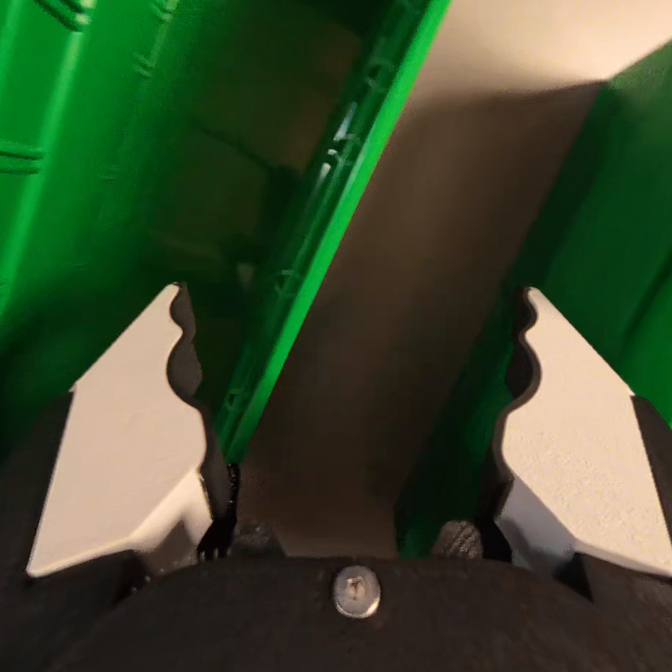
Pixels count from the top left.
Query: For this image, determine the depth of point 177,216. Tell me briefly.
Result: Estimated at 194 mm.
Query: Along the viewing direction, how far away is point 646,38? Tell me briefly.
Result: It's 177 mm away.
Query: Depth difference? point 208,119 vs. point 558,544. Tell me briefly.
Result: Around 119 mm, I think.
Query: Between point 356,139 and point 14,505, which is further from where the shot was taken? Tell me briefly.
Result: Point 356,139 is more distant.
